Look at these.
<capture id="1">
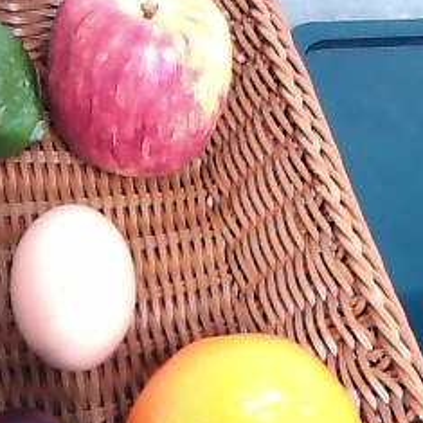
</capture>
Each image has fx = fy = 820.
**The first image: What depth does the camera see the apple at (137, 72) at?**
The z-distance from the camera to the apple at (137, 72) is 28.8 cm.

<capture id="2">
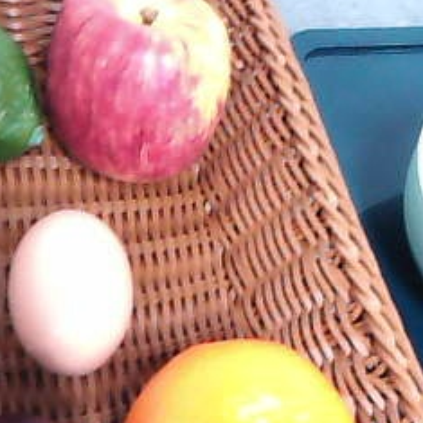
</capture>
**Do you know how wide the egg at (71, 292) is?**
In reality, the egg at (71, 292) is 4.2 cm wide.

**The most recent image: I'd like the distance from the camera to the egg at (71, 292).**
Measured from the camera, the egg at (71, 292) is 27.3 cm away.

